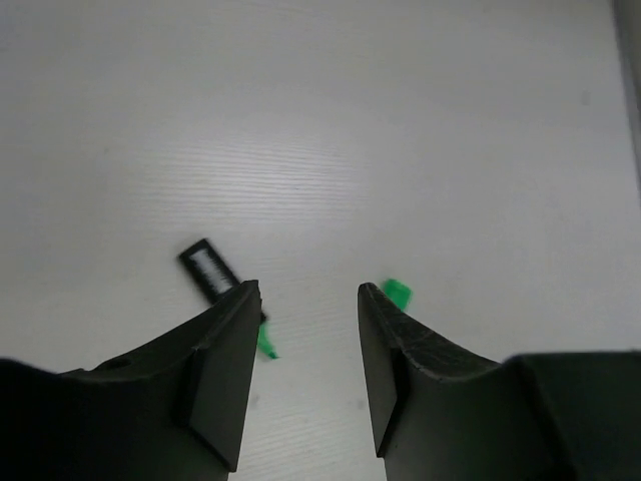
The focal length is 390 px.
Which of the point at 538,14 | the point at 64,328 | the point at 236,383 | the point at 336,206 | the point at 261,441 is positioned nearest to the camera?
the point at 236,383

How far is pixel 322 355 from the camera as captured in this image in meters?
0.307

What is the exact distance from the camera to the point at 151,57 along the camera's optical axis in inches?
10.81

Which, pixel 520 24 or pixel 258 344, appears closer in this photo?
pixel 258 344

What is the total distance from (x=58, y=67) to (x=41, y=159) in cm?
6.2

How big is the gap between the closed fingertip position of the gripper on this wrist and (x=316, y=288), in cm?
16.3

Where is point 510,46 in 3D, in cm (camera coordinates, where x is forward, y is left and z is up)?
(44.7, -21.5, 23.0)

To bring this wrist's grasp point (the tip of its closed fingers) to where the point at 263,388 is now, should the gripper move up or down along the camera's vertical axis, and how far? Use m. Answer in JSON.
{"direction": "down", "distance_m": 0.087}

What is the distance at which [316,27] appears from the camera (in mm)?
336

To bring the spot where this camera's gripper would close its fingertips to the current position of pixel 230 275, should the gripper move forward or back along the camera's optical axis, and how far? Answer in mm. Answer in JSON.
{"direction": "forward", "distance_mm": 124}

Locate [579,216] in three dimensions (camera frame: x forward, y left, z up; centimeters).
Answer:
(46.8, -30.9, 3.5)

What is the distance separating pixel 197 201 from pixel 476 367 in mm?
246

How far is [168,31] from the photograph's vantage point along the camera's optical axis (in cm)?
28.1

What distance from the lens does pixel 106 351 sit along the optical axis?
0.804 feet

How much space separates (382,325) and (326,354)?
221 mm

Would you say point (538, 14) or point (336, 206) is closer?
point (336, 206)

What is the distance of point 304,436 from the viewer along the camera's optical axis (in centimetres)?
29.5

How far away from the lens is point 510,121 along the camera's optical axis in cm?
43.2

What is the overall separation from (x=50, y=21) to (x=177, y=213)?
14.5cm

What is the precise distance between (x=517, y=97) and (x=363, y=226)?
0.263 m

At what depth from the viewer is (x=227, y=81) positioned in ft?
0.973

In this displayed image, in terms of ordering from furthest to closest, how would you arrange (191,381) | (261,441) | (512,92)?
(512,92)
(261,441)
(191,381)

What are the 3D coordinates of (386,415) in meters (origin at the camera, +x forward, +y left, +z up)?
(0.084, -0.013, -0.036)

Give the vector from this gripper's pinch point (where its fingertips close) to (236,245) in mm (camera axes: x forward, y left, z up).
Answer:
(138, 57, 17)

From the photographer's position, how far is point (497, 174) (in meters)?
0.413

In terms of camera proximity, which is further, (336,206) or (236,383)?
(336,206)
